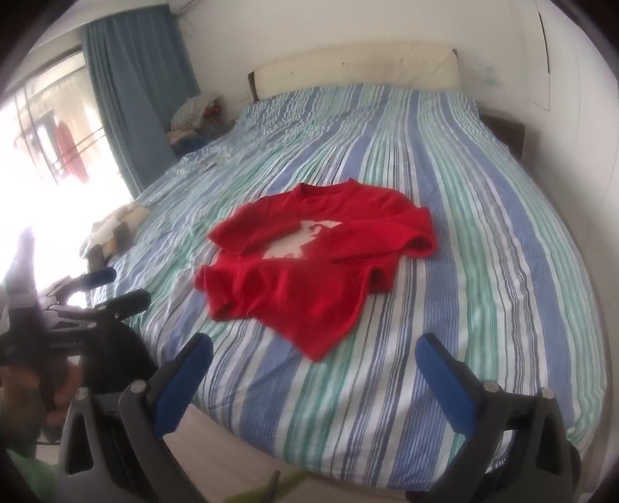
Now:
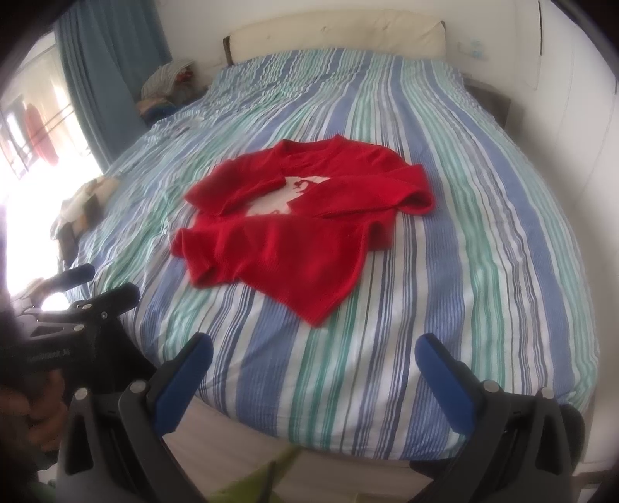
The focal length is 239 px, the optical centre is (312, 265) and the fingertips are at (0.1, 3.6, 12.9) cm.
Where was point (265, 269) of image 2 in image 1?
[276, 307]
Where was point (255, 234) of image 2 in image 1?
[269, 275]
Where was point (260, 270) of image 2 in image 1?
[271, 308]
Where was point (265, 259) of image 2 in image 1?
[277, 298]
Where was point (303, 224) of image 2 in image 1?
[311, 268]
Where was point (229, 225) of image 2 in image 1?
[247, 266]
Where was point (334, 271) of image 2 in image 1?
[336, 312]
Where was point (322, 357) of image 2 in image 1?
[319, 389]
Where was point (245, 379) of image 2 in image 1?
[250, 402]
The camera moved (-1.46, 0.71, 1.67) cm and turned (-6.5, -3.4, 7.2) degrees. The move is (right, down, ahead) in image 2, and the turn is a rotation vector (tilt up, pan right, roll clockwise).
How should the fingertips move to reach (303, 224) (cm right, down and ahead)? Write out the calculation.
Match in image 1: (311, 268)
Lens distortion: too large to triangulate
Estimated depth ≈ 32.4 cm
Right of the camera = (x - centre x) × depth / focal length = (303 - 312) × 32.4 / 239 = -1.2 cm
Down from the camera = (y - centre y) × depth / focal length = (224 - 265) × 32.4 / 239 = -5.6 cm
From the fingertips = (right, down, depth) - fingertips = (-1.2, -5.6, 32.4) - (0.1, 3.6, 12.9) = (-1.3, -9.2, 19.5) cm
Between the fingers? no
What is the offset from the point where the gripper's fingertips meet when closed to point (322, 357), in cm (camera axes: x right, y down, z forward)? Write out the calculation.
Match in image 1: (319, 389)
Lens distortion: too large to triangulate
Estimated depth ≈ 25.1 cm
Right of the camera ≈ 1.0 cm
Down from the camera ≈ 10.2 cm
From the fingertips = (right, down, depth) - fingertips = (1.0, 10.2, 25.1) - (0.1, 3.6, 12.9) = (0.9, 6.6, 12.2) cm
Between the fingers? no
